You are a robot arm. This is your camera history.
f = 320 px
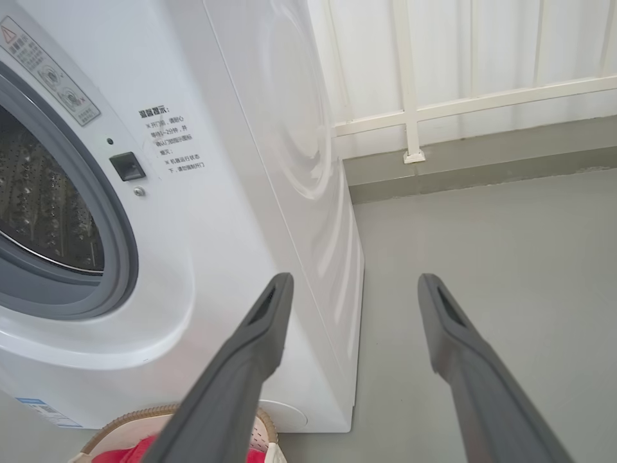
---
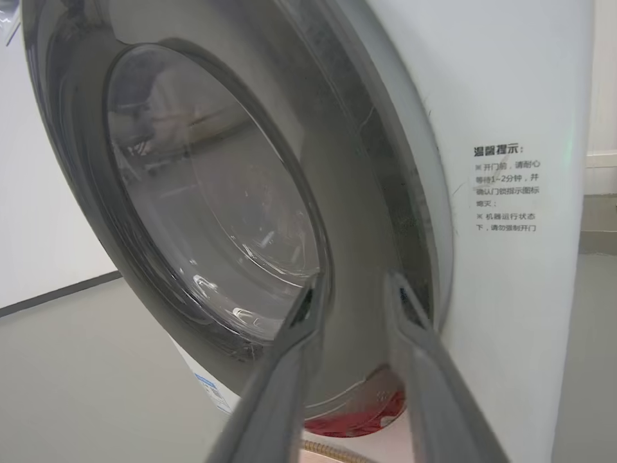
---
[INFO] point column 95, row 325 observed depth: 1169 millimetres.
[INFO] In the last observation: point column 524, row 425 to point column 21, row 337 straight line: 1600 millimetres.
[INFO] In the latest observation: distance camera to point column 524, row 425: 172 millimetres.
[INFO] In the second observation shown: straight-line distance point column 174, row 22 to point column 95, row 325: 1281 millimetres.
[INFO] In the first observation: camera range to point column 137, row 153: 269 millimetres.
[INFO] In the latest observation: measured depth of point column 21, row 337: 1222 millimetres.
